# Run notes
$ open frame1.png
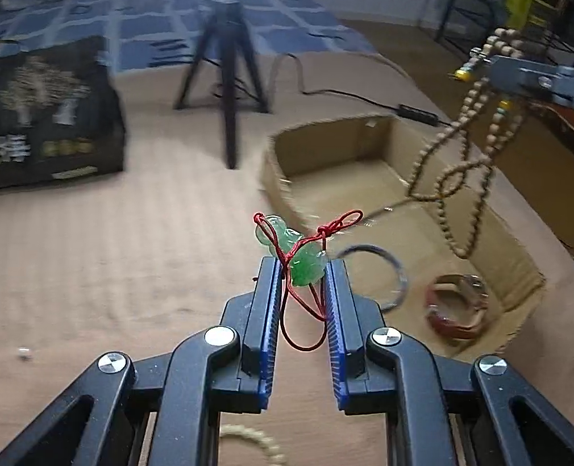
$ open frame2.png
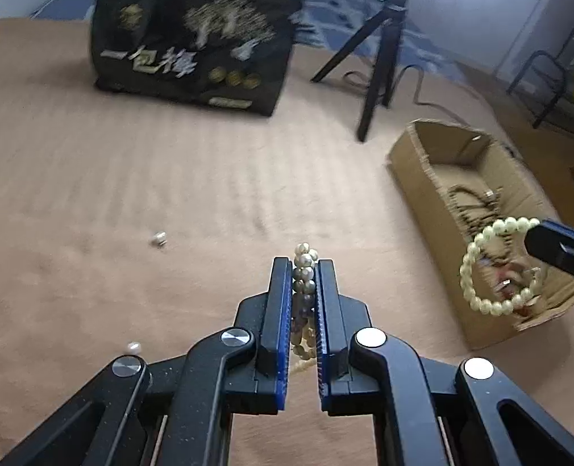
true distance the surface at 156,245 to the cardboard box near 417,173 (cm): 26.4
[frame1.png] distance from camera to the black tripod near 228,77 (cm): 32.8
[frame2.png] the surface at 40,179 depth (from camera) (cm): 26.7
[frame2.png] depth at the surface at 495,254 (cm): 36.7
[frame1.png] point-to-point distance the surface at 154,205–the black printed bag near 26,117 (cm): 16.5
